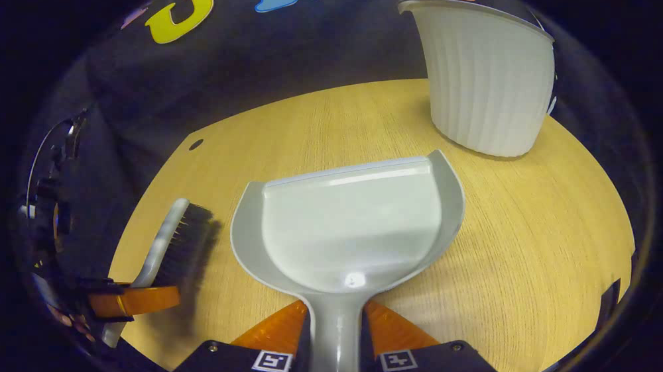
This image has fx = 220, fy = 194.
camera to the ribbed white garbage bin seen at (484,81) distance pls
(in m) Approx. 0.162 m.
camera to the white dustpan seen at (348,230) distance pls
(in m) Approx. 0.183 m.
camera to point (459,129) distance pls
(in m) Approx. 0.238 m.
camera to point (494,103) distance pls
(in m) Approx. 0.174 m.
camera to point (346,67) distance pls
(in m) Approx. 0.495 m.
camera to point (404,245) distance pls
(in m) Approx. 0.159 m.
